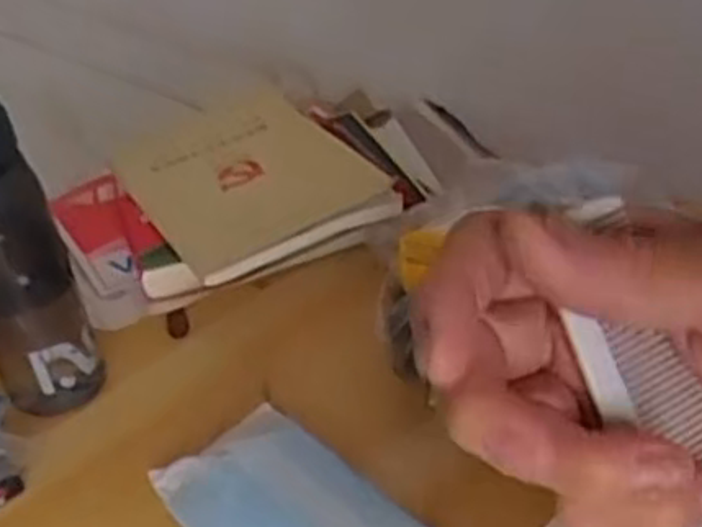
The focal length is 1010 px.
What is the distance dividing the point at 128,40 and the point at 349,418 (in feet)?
3.752

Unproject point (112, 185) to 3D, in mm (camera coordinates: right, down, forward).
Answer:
(-234, -75, 1037)

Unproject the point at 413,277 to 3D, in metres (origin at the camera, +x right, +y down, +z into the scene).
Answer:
(0.046, 0.011, 0.732)

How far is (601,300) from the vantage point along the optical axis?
0.696ft

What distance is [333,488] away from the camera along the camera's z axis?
621mm

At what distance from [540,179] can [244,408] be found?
0.892ft

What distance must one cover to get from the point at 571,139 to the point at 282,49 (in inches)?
15.12

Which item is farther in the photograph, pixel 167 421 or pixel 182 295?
pixel 182 295

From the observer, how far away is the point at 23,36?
1865mm

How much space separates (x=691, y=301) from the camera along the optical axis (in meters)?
0.211

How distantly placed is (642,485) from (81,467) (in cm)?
55.9

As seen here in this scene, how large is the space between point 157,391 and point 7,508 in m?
0.132

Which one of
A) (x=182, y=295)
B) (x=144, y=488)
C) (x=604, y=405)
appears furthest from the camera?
(x=182, y=295)

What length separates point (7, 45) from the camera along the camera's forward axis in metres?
1.900

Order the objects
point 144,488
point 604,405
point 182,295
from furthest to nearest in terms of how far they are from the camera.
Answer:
point 182,295 > point 144,488 > point 604,405

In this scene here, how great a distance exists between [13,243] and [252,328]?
0.188m

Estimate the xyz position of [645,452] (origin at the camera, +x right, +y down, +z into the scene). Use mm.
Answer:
(63, 40, 209)

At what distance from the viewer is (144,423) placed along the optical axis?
0.729 metres

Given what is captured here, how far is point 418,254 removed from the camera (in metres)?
0.721

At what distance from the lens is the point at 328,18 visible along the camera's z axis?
1.196 metres

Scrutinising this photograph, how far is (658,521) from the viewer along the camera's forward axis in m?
0.216
